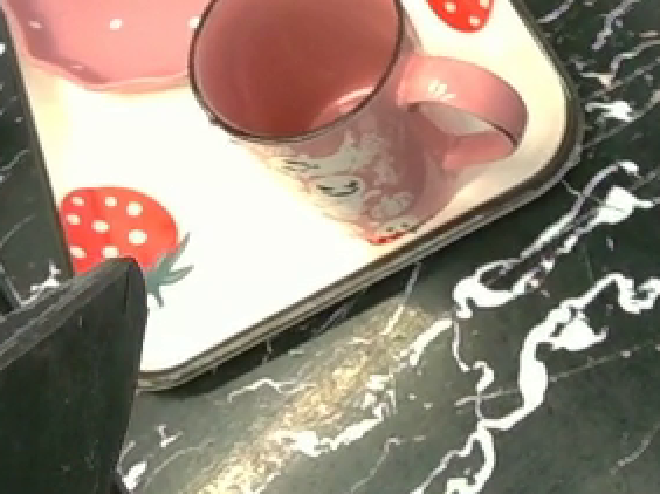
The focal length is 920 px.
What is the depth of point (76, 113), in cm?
50.5
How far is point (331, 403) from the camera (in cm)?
41.3
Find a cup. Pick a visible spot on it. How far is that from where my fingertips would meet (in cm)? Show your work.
Where the fingertips would meet: pixel (407, 279), depth: about 14.9 cm
Cup: pixel (312, 69), depth: about 40.0 cm
Forward = object depth - fingertip depth = 40.0 - 14.9 = 25.1 cm
Right of the fingertips: about -4.4 cm
Down from the fingertips: about -5.9 cm
Straight-line distance = sqrt(forward^2 + right^2 + down^2) = sqrt(25.1^2 + (-4.4)^2 + (-5.9)^2) = 26.2 cm
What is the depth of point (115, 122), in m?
0.499
